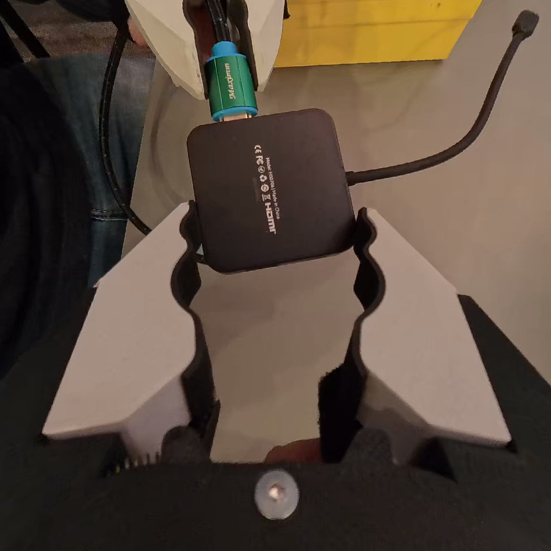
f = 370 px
Input: As seen in the photo, which lies farther from the camera: the switch at pixel x=271, y=190 or the grey counter at pixel x=500, y=279?
Output: The grey counter
Input: please estimate depth for point x=427, y=453
Output: Around 6.6 cm
Input: Depth estimate for the plug at pixel x=231, y=86, please.
Output: Around 14.5 cm
Input: Can you tell me whether point x=460, y=280 or point x=331, y=154 is closer to the camera?
Output: Point x=331, y=154
Input: What depth does the camera see point x=288, y=105 at?
Output: Around 36.5 cm
